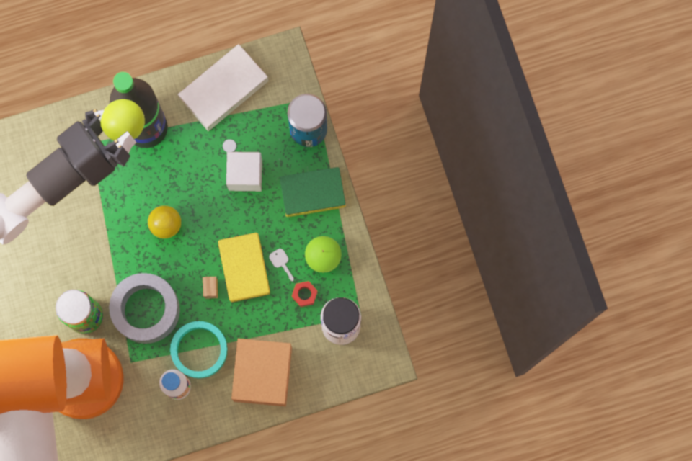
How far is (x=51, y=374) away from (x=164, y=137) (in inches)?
30.67

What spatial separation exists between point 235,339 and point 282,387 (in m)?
0.137

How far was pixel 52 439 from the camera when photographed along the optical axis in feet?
7.066

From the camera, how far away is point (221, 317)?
2.725 meters

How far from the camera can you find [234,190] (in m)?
2.762

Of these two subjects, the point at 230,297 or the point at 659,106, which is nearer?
the point at 230,297

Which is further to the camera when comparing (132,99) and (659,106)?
(659,106)

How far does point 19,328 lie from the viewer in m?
2.722

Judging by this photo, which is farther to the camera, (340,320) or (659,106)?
(659,106)

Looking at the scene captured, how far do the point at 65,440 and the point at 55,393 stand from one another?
615mm

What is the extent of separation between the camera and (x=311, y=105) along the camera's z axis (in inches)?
104.98

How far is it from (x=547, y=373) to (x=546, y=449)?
168mm

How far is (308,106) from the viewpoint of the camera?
2.666m

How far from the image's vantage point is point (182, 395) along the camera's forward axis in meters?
2.657

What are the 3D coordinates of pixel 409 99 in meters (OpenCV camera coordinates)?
(0.147, -0.303, 3.637)

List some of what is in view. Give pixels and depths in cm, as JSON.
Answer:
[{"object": "nut", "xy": [300, 287], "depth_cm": 271.4}, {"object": "jar", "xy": [79, 311], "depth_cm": 260.2}]

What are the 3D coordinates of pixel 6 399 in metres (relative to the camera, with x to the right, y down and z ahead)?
(-0.451, 0.224, 2.095)

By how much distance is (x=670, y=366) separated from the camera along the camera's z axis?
11.572ft
